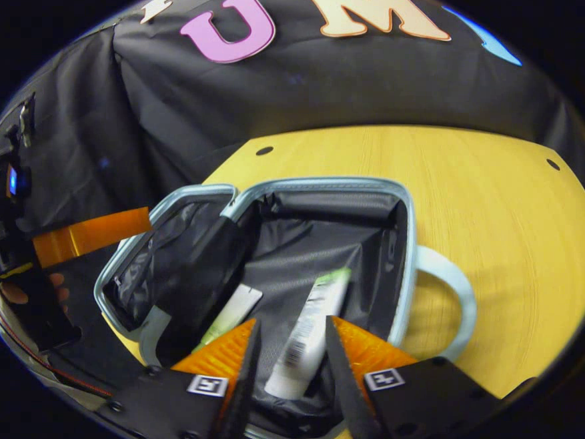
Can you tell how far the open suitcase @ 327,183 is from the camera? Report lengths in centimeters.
27.9 centimetres

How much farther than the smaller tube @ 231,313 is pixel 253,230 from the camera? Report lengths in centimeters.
9.9 centimetres

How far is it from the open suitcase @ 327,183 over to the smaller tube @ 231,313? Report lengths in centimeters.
23.1 centimetres

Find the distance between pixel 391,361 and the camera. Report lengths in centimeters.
7.0 centimetres

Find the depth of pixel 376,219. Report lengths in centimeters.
25.9 centimetres

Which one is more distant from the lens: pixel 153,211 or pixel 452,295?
pixel 153,211

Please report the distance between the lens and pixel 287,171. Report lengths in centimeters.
48.9 centimetres

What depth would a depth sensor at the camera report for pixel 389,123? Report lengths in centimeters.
50.1 centimetres

